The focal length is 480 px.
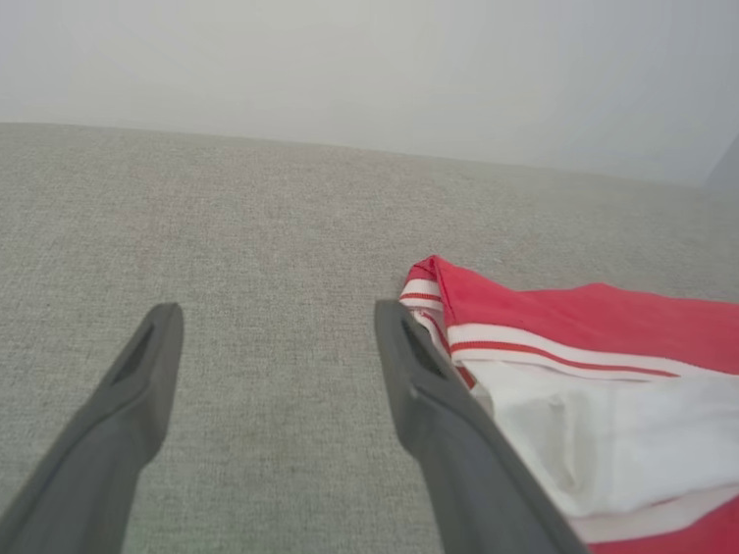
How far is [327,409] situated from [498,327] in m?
0.09

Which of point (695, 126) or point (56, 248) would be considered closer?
point (56, 248)

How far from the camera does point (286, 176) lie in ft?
1.15

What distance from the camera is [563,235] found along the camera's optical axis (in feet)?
1.14

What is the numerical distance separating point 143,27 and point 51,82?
0.13 m

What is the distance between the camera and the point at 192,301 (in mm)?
234

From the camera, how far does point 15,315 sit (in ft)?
0.68

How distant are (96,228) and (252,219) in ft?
0.31

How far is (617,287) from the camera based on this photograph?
31.0 centimetres

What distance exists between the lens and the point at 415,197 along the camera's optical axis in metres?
0.35

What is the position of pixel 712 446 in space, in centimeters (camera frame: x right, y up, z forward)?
(12.7, -6.3, 20.7)

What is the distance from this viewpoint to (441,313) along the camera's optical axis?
24.1 cm

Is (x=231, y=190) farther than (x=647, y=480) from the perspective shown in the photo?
Yes

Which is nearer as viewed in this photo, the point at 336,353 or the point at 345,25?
the point at 336,353

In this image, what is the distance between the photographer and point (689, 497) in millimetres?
203

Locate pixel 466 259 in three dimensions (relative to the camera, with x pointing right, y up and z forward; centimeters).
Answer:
(5.6, 1.1, 30.3)

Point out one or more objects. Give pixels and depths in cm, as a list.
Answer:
- garment (641, 406): 20.5 cm

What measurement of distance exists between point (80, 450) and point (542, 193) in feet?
1.25
